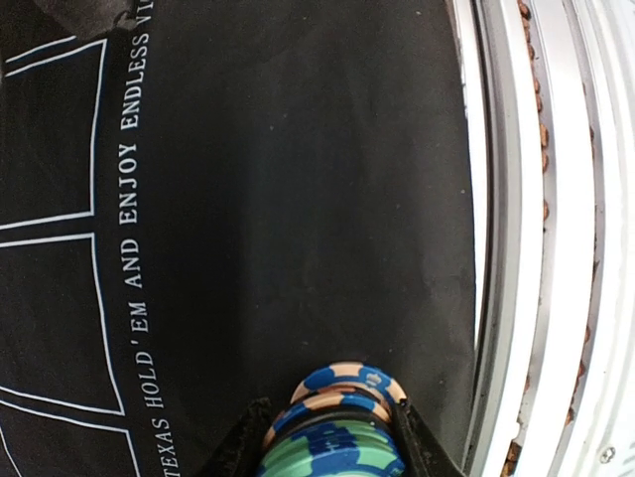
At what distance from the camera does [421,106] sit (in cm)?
9.8

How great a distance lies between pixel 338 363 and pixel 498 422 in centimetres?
7.3

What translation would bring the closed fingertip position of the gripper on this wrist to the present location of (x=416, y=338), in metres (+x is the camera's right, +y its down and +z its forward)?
(0.028, -0.024, 0.008)

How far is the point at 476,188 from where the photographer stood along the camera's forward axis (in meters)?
0.11

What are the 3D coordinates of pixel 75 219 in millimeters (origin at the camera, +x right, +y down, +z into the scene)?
(-92, -11, 98)

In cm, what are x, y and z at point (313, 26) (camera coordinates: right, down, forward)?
(-0.5, -7.6, 9.7)

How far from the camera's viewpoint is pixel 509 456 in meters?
0.11

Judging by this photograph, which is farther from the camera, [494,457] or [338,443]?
[494,457]

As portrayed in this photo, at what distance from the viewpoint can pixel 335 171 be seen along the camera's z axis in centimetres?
10.0

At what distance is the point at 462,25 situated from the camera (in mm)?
105

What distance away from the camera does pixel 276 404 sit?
102 millimetres

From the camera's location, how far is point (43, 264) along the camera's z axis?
0.322 ft

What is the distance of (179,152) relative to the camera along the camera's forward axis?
98 millimetres

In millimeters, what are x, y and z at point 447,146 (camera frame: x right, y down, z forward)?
(39, -33, 98)

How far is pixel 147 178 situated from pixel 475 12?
0.14m

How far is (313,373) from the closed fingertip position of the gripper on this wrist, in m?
0.02

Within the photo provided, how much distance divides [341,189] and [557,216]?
85 mm

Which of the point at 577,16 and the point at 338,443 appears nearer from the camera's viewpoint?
the point at 338,443

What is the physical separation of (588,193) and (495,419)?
0.325 ft

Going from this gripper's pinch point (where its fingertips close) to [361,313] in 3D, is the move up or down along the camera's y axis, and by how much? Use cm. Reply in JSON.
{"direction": "up", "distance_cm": 3.2}

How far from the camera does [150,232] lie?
3.90 inches

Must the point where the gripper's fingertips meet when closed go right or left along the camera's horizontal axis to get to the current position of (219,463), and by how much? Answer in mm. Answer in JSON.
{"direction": "left", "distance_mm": 24}

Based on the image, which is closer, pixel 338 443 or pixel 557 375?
pixel 338 443

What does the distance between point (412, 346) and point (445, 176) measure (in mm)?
55

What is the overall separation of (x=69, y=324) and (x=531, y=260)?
174mm
